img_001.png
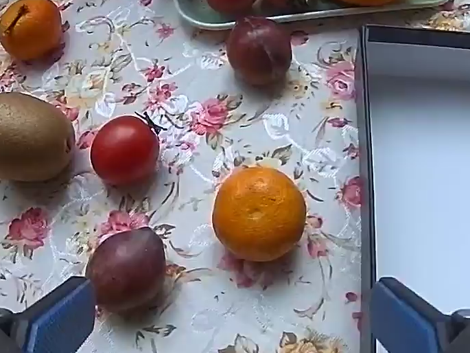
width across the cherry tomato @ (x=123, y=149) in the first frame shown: 35 millimetres
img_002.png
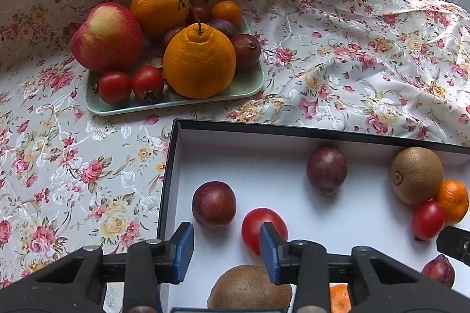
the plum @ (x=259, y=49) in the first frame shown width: 35 millimetres
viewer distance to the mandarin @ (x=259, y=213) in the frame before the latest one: 221 millimetres
